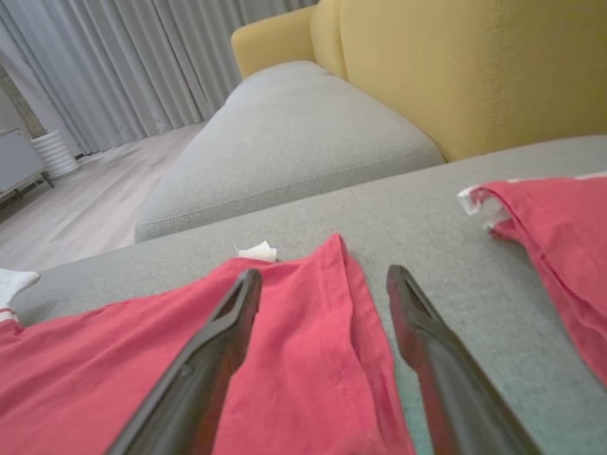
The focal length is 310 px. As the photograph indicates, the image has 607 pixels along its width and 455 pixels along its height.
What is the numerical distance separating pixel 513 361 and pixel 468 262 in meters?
0.070

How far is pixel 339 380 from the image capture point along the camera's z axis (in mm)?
130

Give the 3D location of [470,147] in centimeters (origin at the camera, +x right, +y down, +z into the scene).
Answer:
(26.1, -12.6, 48.4)

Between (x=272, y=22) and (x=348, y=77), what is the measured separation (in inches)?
55.92

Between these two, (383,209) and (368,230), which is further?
(383,209)

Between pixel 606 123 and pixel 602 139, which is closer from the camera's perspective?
pixel 602 139

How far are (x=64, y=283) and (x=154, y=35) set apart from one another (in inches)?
139.60

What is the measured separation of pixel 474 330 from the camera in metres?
0.147

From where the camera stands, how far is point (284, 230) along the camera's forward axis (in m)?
0.286

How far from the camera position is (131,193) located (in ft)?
6.241

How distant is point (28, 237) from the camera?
1.719 metres

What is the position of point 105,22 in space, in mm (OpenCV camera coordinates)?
(-1819, -1889, 3027)

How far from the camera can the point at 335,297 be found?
0.176 m

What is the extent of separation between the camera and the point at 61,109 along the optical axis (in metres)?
3.332

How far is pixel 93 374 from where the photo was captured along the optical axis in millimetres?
179

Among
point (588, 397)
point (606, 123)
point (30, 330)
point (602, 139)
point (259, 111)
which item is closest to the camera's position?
point (588, 397)

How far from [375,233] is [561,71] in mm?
368

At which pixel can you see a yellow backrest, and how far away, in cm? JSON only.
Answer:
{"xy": [485, 70], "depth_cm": 41.7}

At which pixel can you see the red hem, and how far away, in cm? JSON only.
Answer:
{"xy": [325, 354], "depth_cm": 14.3}
